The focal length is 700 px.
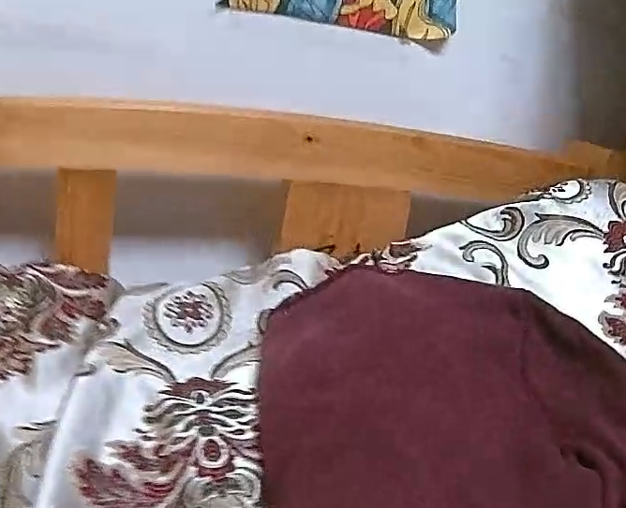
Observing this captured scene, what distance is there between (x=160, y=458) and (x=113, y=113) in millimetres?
276

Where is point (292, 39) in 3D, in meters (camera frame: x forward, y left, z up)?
(0.620, 0.018, 0.196)

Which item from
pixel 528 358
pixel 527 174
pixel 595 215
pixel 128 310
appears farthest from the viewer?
pixel 527 174

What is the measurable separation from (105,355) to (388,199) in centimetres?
29.1

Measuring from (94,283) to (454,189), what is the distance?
328mm

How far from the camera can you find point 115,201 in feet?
1.828

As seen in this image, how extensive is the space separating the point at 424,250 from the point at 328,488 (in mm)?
268

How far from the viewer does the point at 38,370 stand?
430 millimetres

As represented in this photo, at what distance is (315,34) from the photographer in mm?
625

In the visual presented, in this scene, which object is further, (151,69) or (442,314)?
(151,69)

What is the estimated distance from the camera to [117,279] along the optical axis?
0.574 metres

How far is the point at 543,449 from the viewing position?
0.380 meters

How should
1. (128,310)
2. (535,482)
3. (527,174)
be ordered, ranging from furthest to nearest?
(527,174) → (128,310) → (535,482)

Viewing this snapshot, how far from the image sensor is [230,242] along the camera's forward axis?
60.2 centimetres

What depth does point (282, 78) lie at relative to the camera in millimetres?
626

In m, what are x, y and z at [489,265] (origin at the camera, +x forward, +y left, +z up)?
(0.540, -0.138, -0.007)

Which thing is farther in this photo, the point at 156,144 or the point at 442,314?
the point at 156,144

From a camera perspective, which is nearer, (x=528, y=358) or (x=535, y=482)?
(x=535, y=482)

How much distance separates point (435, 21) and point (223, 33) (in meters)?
0.210

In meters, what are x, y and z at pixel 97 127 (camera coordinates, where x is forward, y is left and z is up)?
(0.516, 0.162, 0.100)

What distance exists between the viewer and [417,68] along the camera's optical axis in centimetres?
67.0

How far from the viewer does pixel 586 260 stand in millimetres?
523

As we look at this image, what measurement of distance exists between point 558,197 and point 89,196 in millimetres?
381
